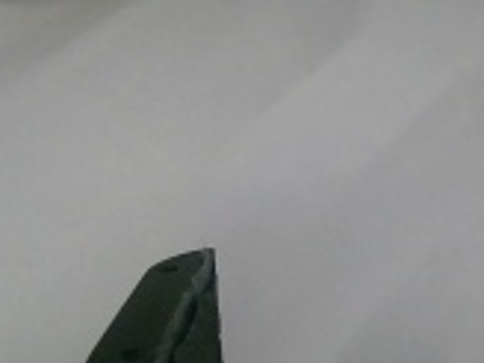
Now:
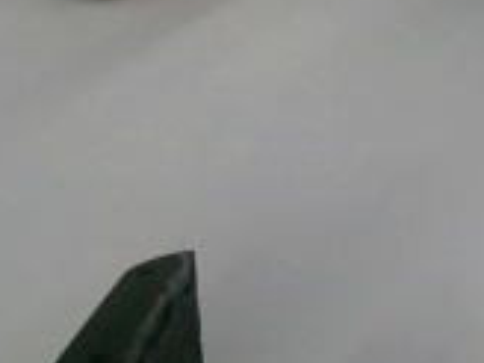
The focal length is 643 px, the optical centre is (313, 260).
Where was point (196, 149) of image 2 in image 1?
[116, 158]
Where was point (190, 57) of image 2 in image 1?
[109, 57]
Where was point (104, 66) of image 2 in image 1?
[16, 71]
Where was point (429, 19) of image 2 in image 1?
[364, 3]
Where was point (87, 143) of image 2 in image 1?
out of view
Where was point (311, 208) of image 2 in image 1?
[241, 216]
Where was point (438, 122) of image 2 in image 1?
[375, 115]
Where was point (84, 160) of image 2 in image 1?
out of view
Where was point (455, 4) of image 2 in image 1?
out of view
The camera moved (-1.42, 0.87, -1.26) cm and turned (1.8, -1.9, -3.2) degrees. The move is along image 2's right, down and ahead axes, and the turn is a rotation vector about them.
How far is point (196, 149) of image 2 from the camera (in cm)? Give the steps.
Same point in image 1: (116, 158)
Lens distortion: small
Corrected for the turn = (116, 158) rotated by (-1.8, 1.9, 3.2) degrees = (145, 169)
Disparity in x = 145 − 196 = -51 px
Pixels from centre = 145 − 313 = -168 px
Depth = (focal length × move right − pixels from centre × move ahead) / disparity = (643 × (-1.42) − (-168) × (-1.26)) / (-51) = (-913.06 − 211.68) / (-51) = -1124.74 / (-51) = 22.1 cm
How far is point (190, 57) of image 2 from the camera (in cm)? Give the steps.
Same point in image 1: (109, 57)
Lens distortion: small
Corrected for the turn = (109, 57) rotated by (-1.8, 1.9, 3.2) degrees = (145, 71)
Disparity in x = 145 − 190 = -45 px
Pixels from centre = 145 − 313 = -168 px
Depth = (focal length × move right − pixels from centre × move ahead) / disparity = (643 × (-1.42) − (-168) × (-1.26)) / (-45) = (-913.06 − 211.68) / (-45) = -1124.74 / (-45) = 25.0 cm
